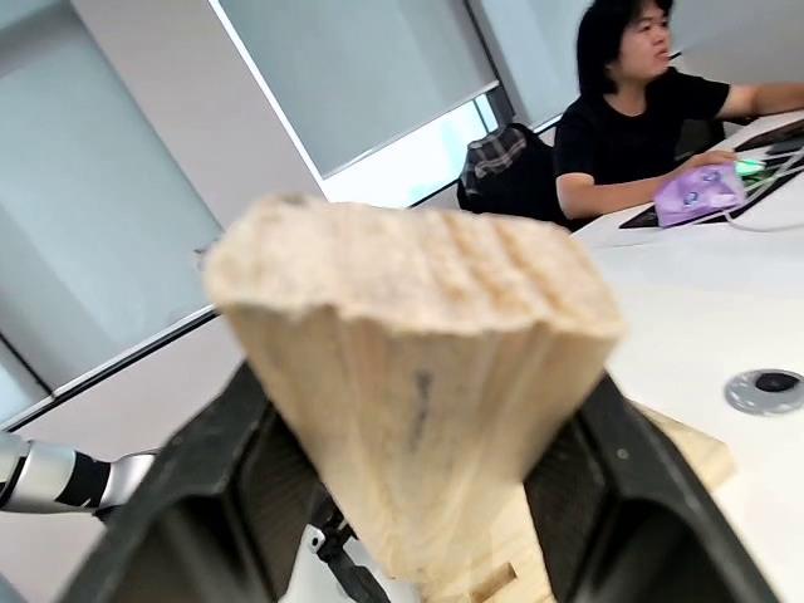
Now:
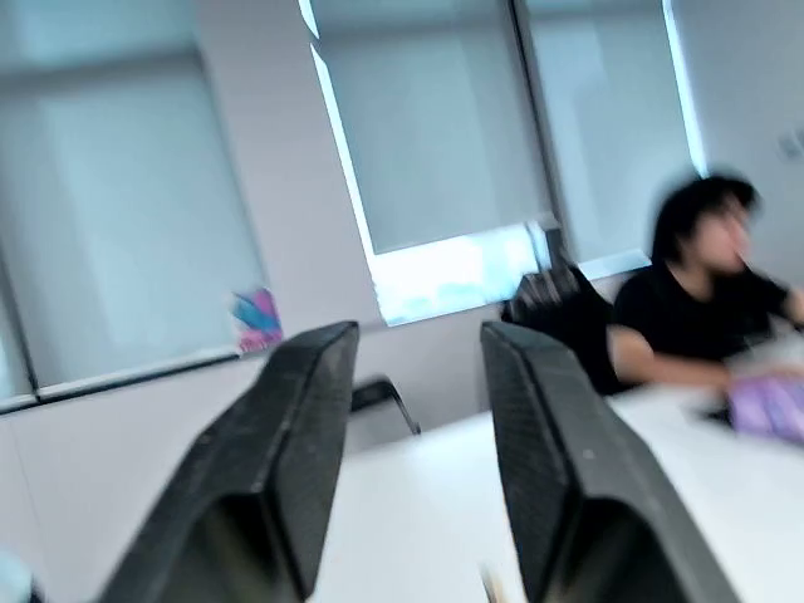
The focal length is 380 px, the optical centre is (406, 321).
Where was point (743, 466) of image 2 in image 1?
[664, 253]
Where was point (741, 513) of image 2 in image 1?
[657, 287]
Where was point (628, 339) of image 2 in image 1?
[572, 179]
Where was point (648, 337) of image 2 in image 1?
[591, 171]
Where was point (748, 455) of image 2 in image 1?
[670, 244]
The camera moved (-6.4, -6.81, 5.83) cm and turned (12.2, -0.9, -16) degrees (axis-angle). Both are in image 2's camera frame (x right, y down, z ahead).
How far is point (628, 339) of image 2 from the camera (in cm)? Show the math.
In image 1: (572, 179)
Lens distortion: small
With the camera's turn undone = (572, 179) rotated by (-12.2, 0.9, 16) degrees = (593, 313)
Shift in x = 593 - 628 = -35 px
Pixels from centre = 593 - 406 = 187 px
Depth = (focal length · move right - pixels from centre · move ahead) / shift = (380 · (-6.4) - 187 · 5.83) / (-35) = (-2432 - 1090.21) / (-35) = -3522.21 / (-35) = 100.6 cm
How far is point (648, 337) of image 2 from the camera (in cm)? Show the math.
In image 1: (591, 171)
Lens distortion: small
With the camera's turn undone = (591, 171) rotated by (-12.2, 0.9, 16) degrees = (612, 311)
Shift in x = 612 - 648 = -36 px
Pixels from centre = 612 - 406 = 206 px
Depth = (focal length · move right - pixels from centre · move ahead) / shift = (380 · (-6.4) - 206 · 5.83) / (-36) = (-2432 - 1200.98) / (-36) = -3632.98 / (-36) = 100.9 cm
